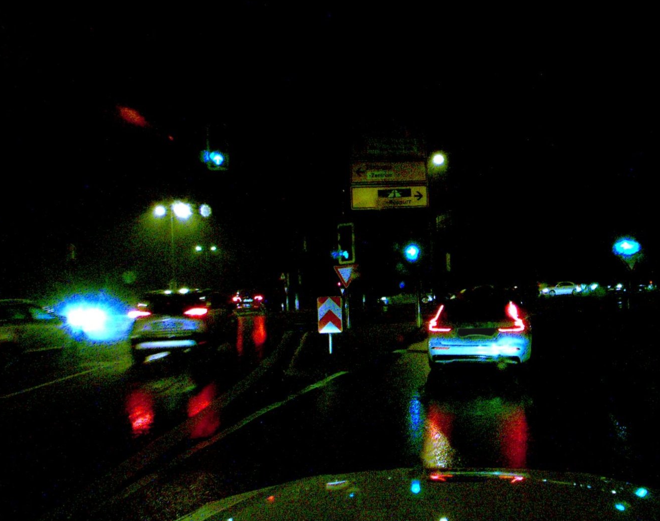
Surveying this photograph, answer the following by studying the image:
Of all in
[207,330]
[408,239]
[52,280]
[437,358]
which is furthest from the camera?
[408,239]

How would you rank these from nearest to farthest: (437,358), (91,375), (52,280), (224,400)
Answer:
(224,400) < (437,358) < (91,375) < (52,280)

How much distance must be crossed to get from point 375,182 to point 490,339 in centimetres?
929

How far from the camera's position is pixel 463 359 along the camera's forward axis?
737cm

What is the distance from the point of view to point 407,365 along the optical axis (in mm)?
9020

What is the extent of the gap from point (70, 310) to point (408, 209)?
34.2 ft

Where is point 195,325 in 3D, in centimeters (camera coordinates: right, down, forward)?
(-260, 132, 1072)

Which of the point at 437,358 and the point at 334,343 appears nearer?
the point at 437,358

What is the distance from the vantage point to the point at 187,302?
10.7 metres

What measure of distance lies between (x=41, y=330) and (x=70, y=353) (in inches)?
52.0

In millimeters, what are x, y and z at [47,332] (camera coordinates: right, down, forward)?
(-5759, 1529, 11821)

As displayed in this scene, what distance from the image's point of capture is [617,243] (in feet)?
51.3

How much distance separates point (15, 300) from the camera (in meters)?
11.5

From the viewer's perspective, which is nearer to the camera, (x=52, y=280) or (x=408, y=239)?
(x=52, y=280)

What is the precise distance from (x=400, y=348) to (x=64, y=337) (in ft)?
24.8

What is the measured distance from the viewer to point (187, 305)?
1077 cm

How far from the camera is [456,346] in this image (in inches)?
295

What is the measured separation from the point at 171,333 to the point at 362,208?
7.28 metres

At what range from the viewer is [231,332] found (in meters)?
13.3

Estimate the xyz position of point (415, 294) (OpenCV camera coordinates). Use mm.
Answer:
(7310, 2762, 39914)

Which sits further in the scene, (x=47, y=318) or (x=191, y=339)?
(x=47, y=318)

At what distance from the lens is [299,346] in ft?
41.8

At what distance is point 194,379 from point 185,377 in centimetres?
37
